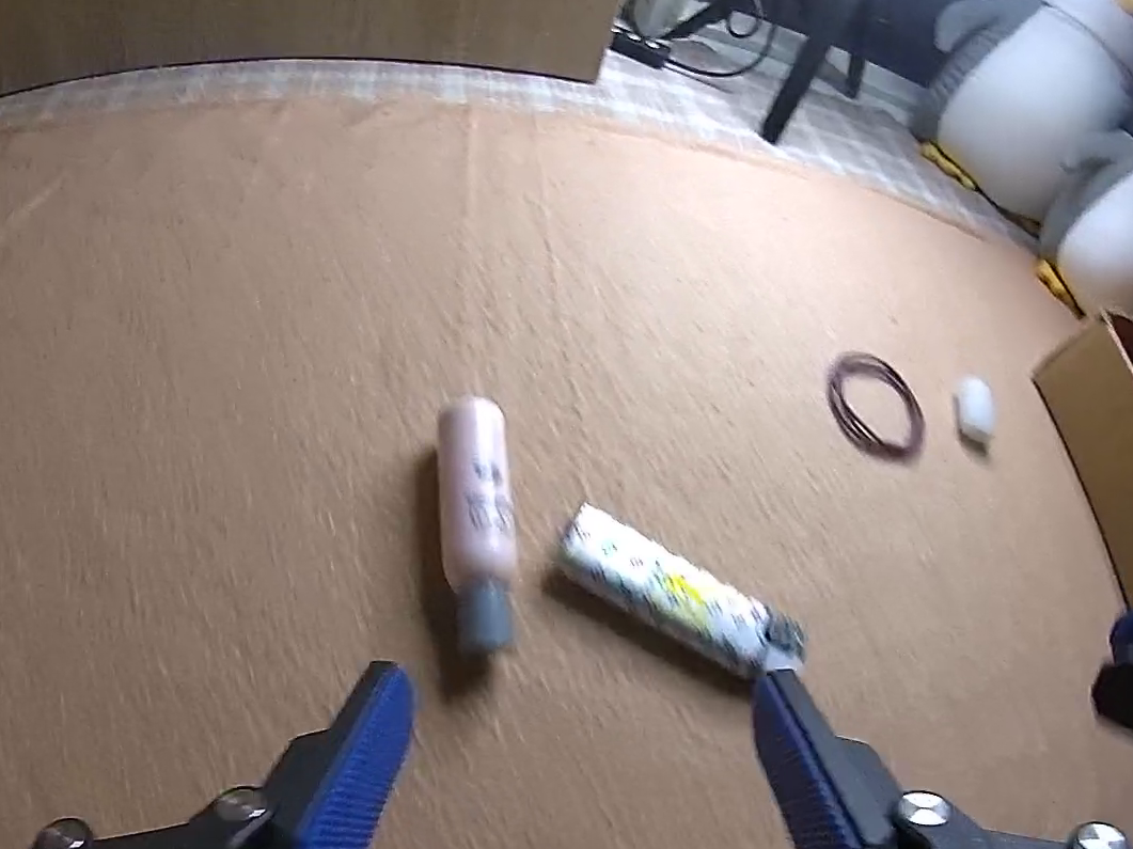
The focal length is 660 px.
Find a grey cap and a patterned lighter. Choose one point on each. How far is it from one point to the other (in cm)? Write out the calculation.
Grey cap: at (485, 617), depth ≈ 16.4 cm
Patterned lighter: at (676, 600), depth ≈ 18.6 cm
Gap in the image plane ≈ 5.1 cm
Depth gap = 18.6 - 16.4 = 2.2 cm
Distance = √(gap in the image plane² + depth gap²) = √(5.1² + 2.2²) = 5.6 cm
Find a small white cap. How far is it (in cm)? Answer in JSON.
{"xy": [977, 410], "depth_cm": 27.0}
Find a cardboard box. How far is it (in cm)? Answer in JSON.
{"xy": [1103, 456], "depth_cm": 27.7}
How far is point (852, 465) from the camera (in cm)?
24.3
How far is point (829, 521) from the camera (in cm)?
22.7
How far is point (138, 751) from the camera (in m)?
0.135
